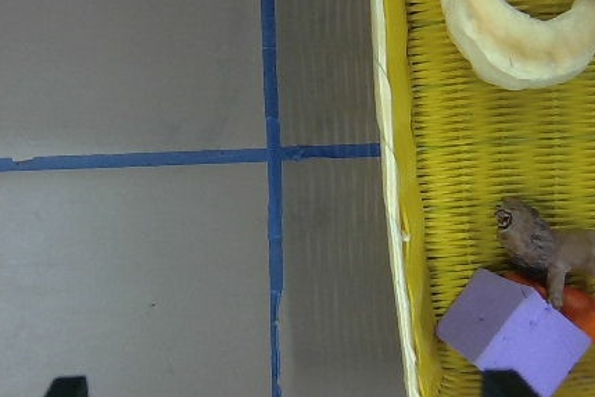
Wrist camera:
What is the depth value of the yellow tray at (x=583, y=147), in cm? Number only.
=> 45.6
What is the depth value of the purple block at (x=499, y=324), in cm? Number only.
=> 40.6
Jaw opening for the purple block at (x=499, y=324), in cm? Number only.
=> 5.6
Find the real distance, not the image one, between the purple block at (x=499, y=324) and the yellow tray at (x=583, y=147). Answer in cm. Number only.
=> 14.7
